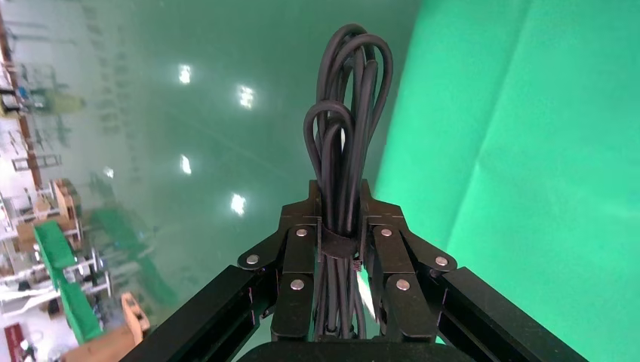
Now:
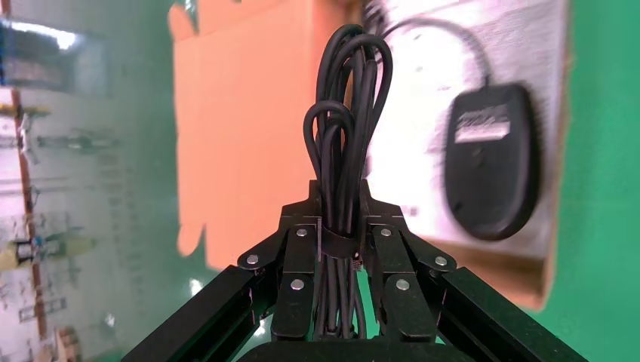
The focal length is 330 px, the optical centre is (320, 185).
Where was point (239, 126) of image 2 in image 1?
out of view
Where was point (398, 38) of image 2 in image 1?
out of view
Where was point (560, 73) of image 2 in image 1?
out of view
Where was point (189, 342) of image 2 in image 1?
on the gripper
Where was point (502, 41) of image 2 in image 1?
out of view
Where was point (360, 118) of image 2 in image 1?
moved
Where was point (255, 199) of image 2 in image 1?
out of view
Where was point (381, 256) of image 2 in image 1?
on the gripper
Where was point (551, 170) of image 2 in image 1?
out of view
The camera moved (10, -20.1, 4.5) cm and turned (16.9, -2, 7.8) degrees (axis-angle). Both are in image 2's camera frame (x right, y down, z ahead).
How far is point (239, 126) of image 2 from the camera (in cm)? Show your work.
Match in image 1: out of view, so can't triangulate
Estimated depth ≈ 36.1 cm
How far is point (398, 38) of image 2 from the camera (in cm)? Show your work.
Match in image 1: out of view, so can't triangulate
Estimated depth ≈ 26.9 cm
